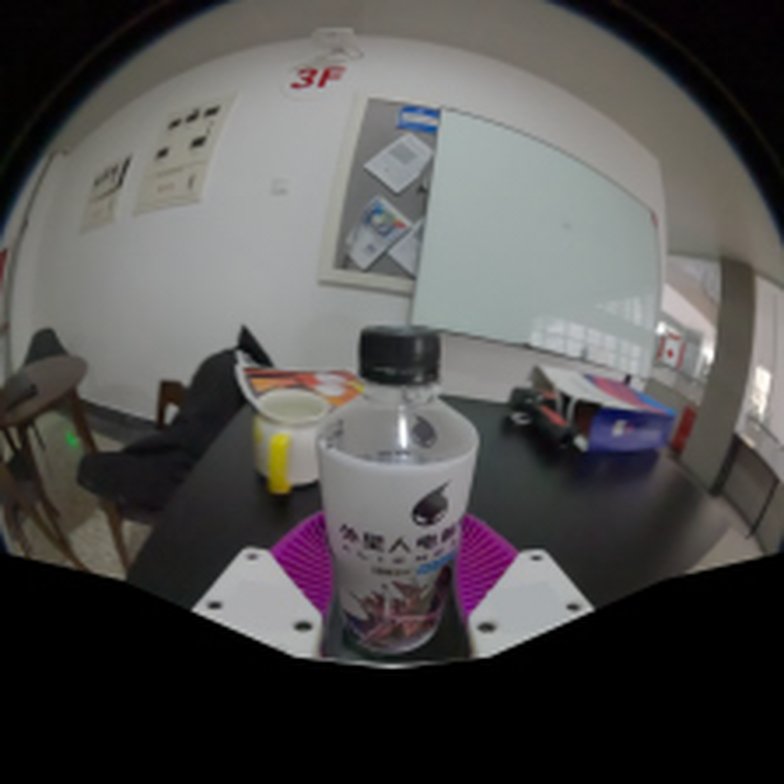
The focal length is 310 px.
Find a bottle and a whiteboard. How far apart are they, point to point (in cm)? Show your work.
Bottle: at (397, 463), depth ≈ 8.8 cm
Whiteboard: at (523, 243), depth ≈ 90.6 cm
Gap in the image plane ≈ 70.1 cm
Depth gap = 90.6 − 8.8 = 81.8 cm
Total distance = √(gap in the image plane² + depth gap²) = √(70.1² + 81.8²) = 107.7 cm
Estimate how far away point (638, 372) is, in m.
1.064
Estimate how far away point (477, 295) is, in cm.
94.0
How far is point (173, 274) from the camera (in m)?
1.198
